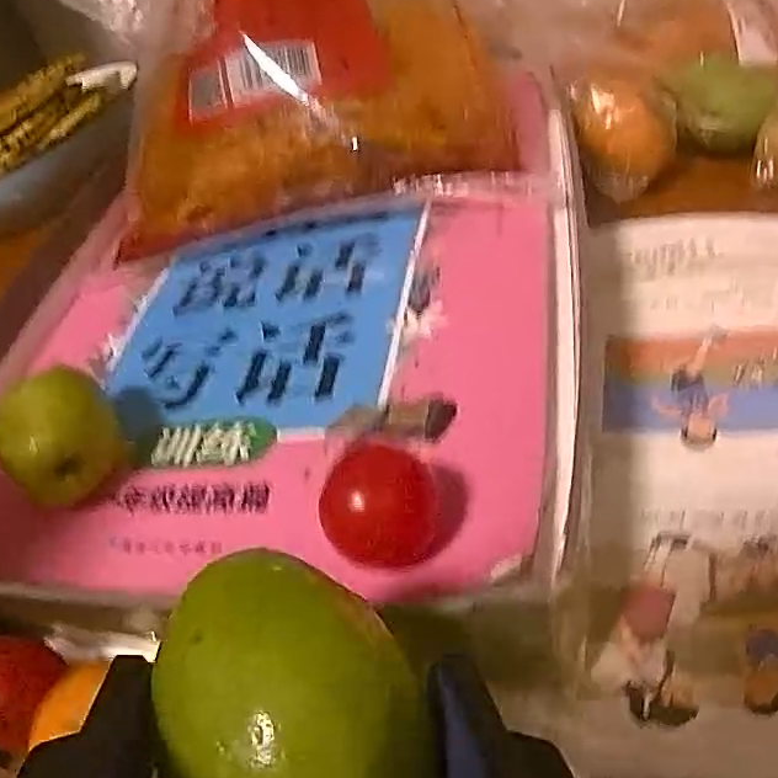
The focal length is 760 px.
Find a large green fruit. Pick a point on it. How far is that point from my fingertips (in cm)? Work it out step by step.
Where the fingertips would meet: pixel (304, 685), depth ≈ 12.9 cm
Large green fruit: pixel (294, 731), depth ≈ 9.7 cm
Ahead = object depth − fingertip depth = 9.7 − 12.9 = -3.2 cm
Right of the fingertips ≈ -0.2 cm
Down from the fingertips ≈ -0.3 cm
Distance = √(ahead² + right² + down²) = √((-3.2)² + (-0.2)² + (-0.3)²) = 3.2 cm
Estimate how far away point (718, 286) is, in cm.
21.0
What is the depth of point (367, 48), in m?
0.264
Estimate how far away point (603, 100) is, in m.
0.240
